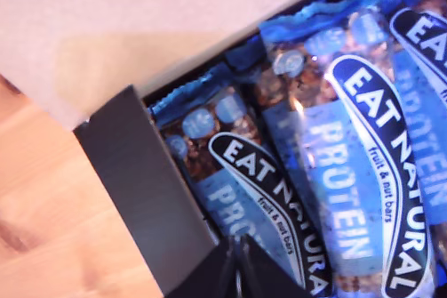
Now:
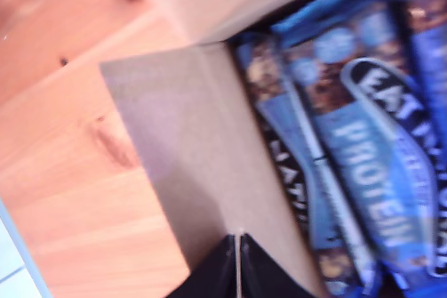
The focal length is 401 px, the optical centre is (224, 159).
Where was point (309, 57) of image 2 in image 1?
[179, 134]
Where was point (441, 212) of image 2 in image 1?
[307, 257]
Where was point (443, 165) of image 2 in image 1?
[300, 217]
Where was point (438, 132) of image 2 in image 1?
[293, 188]
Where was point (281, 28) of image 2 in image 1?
[154, 111]
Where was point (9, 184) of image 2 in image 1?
out of view
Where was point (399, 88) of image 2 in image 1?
[255, 155]
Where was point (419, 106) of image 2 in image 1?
[272, 169]
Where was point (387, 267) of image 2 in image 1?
out of view
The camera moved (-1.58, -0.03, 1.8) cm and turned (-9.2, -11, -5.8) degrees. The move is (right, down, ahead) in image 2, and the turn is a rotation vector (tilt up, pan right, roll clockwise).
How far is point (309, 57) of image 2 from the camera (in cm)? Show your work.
Match in image 1: (179, 134)
Lens distortion: small
Without the rotation = (179, 134) rotated by (9.2, 11, 5.8) degrees = (262, 68)
Parallax in x = 262 - 309 = -47 px
Pixels from centre = 262 - 224 = 38 px
Depth = (focal length * move right - pixels from centre * move ahead) / parallax = (401 * (-1.58) - 38 * 1.8) / (-47) = (-633.58 - 68.4) / (-47) = -701.98 / (-47) = 14.9 cm
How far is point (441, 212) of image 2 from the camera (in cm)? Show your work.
Match in image 1: (307, 257)
Lens distortion: small
Without the rotation = (307, 257) rotated by (9.2, 11, 5.8) degrees = (380, 206)
Parallax in x = 380 - 441 = -61 px
Pixels from centre = 380 - 224 = 156 px
Depth = (focal length * move right - pixels from centre * move ahead) / parallax = (401 * (-1.58) - 156 * 1.8) / (-61) = (-633.58 - 280.8) / (-61) = -914.38 / (-61) = 15.0 cm
